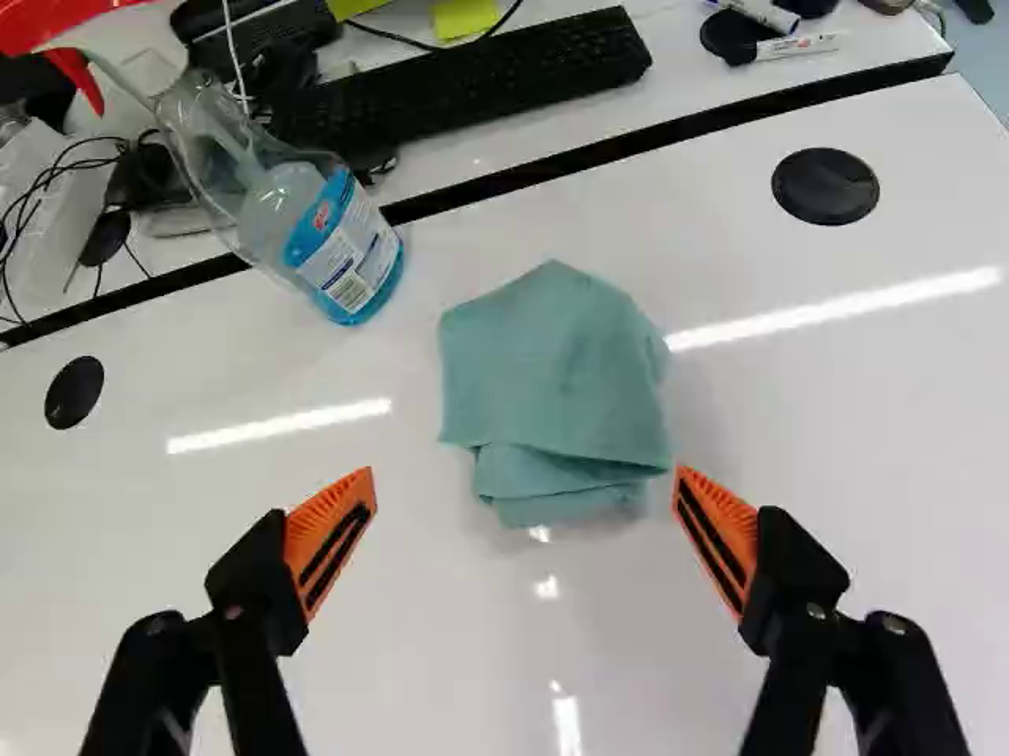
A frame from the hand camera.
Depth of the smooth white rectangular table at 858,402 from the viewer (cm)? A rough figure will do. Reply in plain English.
From the viewpoint of this photo, the smooth white rectangular table at 858,402 is 29cm away.
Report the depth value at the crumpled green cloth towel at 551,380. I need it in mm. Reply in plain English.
Measured from the camera, the crumpled green cloth towel at 551,380 is 274mm away.
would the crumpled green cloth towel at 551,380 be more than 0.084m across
Yes
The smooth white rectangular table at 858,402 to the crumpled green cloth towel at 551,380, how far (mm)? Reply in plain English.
The 3D distance between the smooth white rectangular table at 858,402 and the crumpled green cloth towel at 551,380 comes to 239mm.
